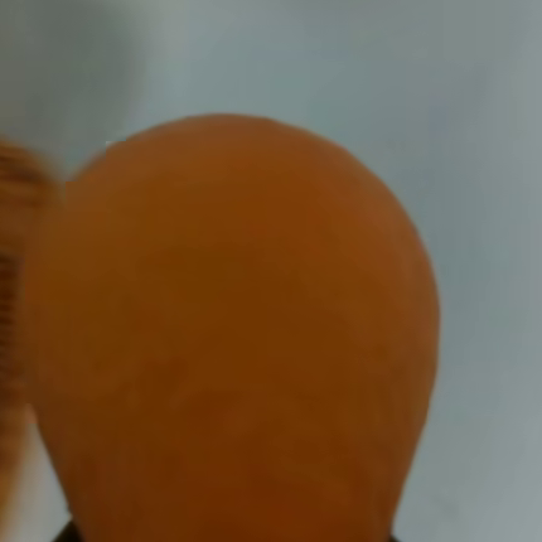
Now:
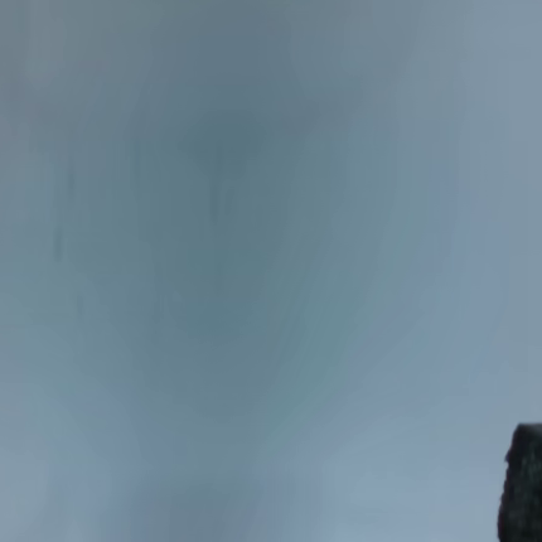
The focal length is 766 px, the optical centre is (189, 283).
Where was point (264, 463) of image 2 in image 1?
out of view
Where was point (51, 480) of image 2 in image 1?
out of view
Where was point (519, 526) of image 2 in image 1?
on the gripper
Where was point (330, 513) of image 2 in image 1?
out of view
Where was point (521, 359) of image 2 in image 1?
out of view
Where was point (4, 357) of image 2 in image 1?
out of view
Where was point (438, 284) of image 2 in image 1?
out of view
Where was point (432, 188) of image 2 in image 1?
out of view
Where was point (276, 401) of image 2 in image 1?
out of view
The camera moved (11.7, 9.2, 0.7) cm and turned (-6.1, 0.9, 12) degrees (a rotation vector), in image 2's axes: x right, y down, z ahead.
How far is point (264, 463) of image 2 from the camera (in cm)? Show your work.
Same point in image 1: out of view, so can't triangulate
Depth by eye ~ 36.9 cm
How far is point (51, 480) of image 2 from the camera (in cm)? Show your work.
Same point in image 1: out of view, so can't triangulate
Depth by eye ~ 37.2 cm
